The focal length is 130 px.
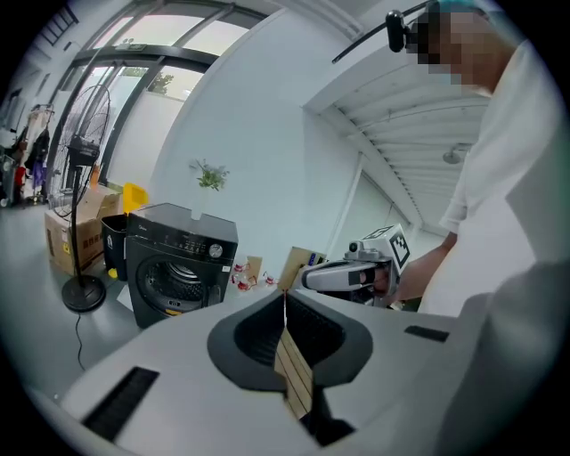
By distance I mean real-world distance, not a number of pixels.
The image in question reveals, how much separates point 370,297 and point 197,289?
3.778ft

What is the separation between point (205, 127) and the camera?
1016 millimetres

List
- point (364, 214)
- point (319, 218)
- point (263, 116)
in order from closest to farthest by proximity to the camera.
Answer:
point (263, 116), point (319, 218), point (364, 214)

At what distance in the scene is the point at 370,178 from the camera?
2.130 m

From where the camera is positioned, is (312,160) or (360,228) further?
(360,228)

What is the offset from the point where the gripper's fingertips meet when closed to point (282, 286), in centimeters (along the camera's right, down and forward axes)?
(-3.6, 76.4, 164.1)

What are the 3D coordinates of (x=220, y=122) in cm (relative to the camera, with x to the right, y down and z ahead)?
(-62.8, -101.9, 105.1)

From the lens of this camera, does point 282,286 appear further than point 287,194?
Yes

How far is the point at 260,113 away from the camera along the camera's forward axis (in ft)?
3.792

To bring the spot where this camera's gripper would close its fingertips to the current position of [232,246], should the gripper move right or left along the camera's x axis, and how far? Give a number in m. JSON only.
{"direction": "left", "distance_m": 0.276}

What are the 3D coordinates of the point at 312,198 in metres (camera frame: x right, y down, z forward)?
(0.336, -0.350, 1.619)

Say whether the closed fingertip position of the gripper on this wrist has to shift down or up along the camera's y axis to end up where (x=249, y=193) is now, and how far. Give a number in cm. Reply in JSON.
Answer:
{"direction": "up", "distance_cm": 38.6}

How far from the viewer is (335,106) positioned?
133.9 centimetres

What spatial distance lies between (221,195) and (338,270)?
4.281 ft

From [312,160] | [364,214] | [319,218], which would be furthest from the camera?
[364,214]

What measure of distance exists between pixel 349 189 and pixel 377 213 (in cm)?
108.0

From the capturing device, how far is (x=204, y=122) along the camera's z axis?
0.998 metres

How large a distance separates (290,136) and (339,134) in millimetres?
780

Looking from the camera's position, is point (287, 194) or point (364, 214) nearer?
point (287, 194)

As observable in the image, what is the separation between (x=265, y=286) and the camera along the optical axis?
1199 mm

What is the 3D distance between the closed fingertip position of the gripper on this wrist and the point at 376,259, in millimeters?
129

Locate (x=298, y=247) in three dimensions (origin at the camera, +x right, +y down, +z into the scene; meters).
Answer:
(0.179, 0.265, 1.710)

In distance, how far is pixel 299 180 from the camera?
1495mm

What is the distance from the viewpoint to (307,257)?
5.906ft

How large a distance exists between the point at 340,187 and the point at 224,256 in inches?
67.44

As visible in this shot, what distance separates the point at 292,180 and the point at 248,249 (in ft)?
3.010

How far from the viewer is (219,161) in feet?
3.746
